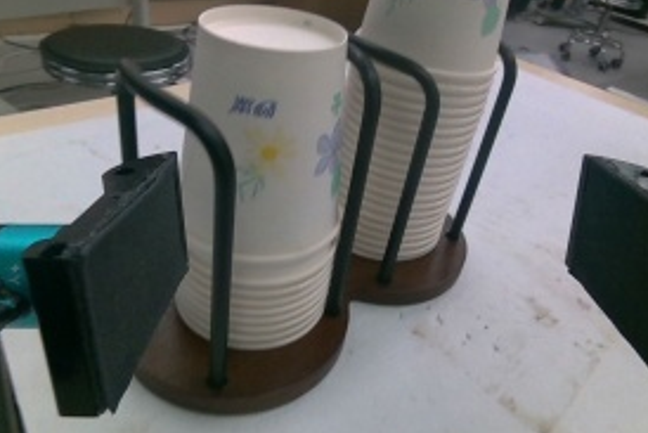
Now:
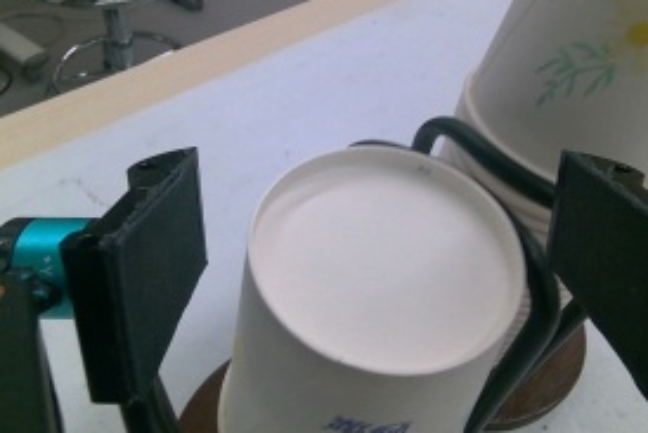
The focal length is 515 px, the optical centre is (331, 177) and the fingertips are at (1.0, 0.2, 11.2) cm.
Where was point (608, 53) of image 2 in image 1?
out of view
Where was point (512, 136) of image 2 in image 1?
[377, 39]
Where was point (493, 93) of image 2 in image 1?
[370, 18]
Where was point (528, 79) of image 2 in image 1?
[382, 0]
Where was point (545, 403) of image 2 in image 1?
[428, 289]
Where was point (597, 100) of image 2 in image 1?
[415, 5]
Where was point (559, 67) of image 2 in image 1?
out of view
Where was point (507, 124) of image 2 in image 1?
[376, 33]
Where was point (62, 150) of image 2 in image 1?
[74, 125]
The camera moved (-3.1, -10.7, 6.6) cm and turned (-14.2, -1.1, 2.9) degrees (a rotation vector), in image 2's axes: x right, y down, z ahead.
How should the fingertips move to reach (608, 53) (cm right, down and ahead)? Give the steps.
In image 1: out of view, so can't triangulate
Depth ≈ 12.0 cm
Right of the camera = (x - centre x) * depth / focal length = (608 - 331) * 12.0 / 515 = 6.5 cm
Down from the camera = (y - centre y) * depth / focal length = (53 - 177) * 12.0 / 515 = -2.9 cm
Offset = (right, down, depth) - fingertips = (6.5, -2.9, 12.0) - (1.0, 0.2, 11.2) = (5.5, -3.1, 0.8) cm
Would the fingertips close on that exact spot? no
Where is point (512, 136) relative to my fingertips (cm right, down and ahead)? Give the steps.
In image 1: (377, 39)
Lens distortion: small
Without the rotation = (377, 39) rotated by (14.2, 1.1, -2.9) degrees = (381, -114)
Shift in y = -114 - 136 = -250 px
Pixels from centre = -114 - 177 = -291 px
Depth = (focal length * move down - pixels from centre * move ahead) / shift = (515 * (-10.7) - (-291) * 6.6) / (-250) = (-5510.5 - (-1920.6)) / (-250) = -3589.9 / (-250) = 14.4 cm
Right of the camera = (x - centre x) * depth / focal length = (512 - 331) * 14.4 / 515 = 5.1 cm
Down from the camera = (y - centre y) * depth / focal length = (136 - 177) * 14.4 / 515 = -1.1 cm
Offset = (right, down, depth) - fingertips = (5.1, -1.1, 14.4) - (1.0, 0.2, 11.2) = (4.1, -1.3, 3.2) cm
Would the fingertips close on that exact spot? no
